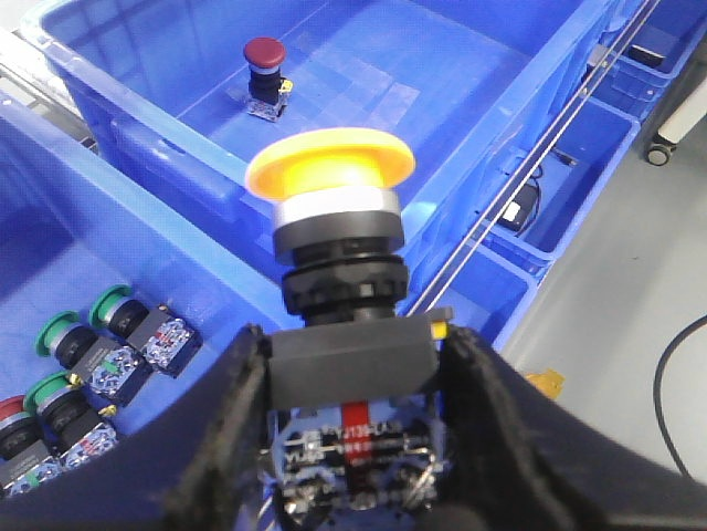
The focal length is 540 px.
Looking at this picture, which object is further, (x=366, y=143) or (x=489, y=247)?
(x=489, y=247)

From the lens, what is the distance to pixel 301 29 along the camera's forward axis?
0.626 m

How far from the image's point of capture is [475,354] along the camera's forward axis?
9.8 cm

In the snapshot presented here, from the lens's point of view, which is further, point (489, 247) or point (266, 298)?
point (489, 247)

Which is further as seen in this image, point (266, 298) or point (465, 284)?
point (465, 284)

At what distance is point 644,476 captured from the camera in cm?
6.4

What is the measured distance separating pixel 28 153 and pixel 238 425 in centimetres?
34.7

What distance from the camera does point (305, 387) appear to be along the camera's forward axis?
0.331ft

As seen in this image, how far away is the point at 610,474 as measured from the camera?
6.5cm

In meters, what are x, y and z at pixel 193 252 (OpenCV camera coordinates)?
(-0.085, 0.006, 0.288)

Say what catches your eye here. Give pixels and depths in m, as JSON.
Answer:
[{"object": "yellow button", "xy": [333, 183], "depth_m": 0.108}, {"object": "box", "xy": [486, 123], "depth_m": 0.350}]

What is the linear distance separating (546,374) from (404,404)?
4.078ft

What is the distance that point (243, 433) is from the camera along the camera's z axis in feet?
0.279

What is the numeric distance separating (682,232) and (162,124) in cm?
150.3

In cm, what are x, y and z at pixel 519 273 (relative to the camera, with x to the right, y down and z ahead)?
(28.1, 5.6, 92.3)

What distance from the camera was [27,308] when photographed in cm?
43.7

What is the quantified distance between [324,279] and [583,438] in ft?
0.172

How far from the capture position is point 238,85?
1.885ft
